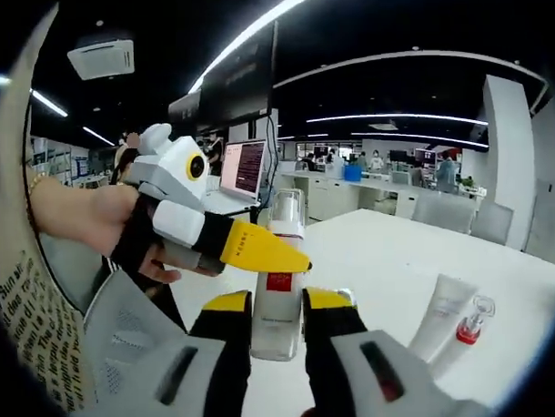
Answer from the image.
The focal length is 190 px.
How far are pixel 432,177 and pixel 206,196 from each other? Answer in meters. Answer in JSON.
Answer: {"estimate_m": 4.44}
Estimate depth: pixel 388,198. Answer in meters. Answer in JSON.
Answer: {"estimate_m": 4.30}
Give the 3D distance separating pixel 118,208 and pixel 321,69. Answer in meters. Answer in JSON.
Answer: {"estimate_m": 3.39}
need distance pixel 388,198 to pixel 328,164
Answer in meters. Answer in JSON.
Answer: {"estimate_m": 2.44}
Camera distance of pixel 184,212? Answer in meters. Answer in JSON.
Answer: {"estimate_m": 0.11}
What distance is pixel 206,196 from the camera at? Answer in meters. Answer in JSON.
Answer: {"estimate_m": 0.81}
